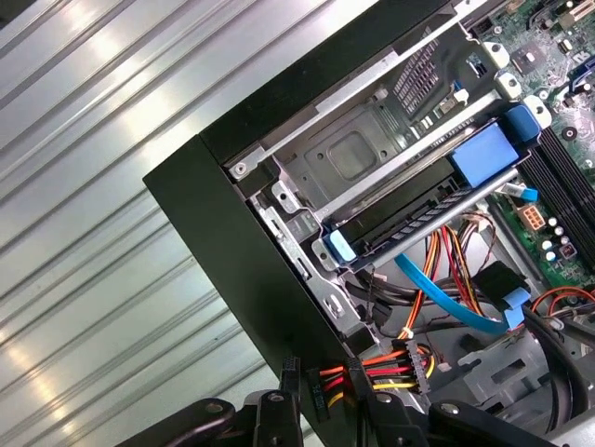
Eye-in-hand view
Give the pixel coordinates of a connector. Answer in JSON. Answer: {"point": [314, 398]}
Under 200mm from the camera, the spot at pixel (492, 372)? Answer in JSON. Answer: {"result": false}
